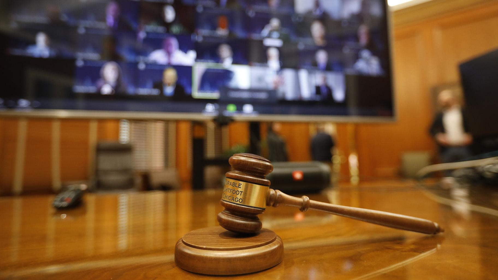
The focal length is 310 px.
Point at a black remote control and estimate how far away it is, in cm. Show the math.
Position in the image: (69, 197)
Edge pixels: (54, 206), (85, 187)
Apparent span = sqrt((85 - 54)^2 + (206 - 187)^2) = 36 px
Physical span: about 7.7 cm
Depth = focal length * physical span / apparent span = 310 * 7.7 / 36 = 66.3 cm
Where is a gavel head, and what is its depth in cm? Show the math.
Position in the image: (244, 193)
Edge pixels: (236, 232), (252, 154)
Apparent span = sqrt((252 - 236)^2 + (232 - 154)^2) = 80 px
Physical span: about 8.2 cm
Depth = focal length * physical span / apparent span = 310 * 8.2 / 80 = 31.8 cm
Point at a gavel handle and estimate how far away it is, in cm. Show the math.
Position in the image: (354, 213)
Edge pixels: (266, 196), (442, 229)
Apparent span = sqrt((442 - 266)^2 + (229 - 196)^2) = 179 px
Physical span: about 20.8 cm
Depth = focal length * physical span / apparent span = 310 * 20.8 / 179 = 36.0 cm
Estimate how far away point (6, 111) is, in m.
0.741
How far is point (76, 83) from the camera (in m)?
0.780
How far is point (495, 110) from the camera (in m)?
0.803
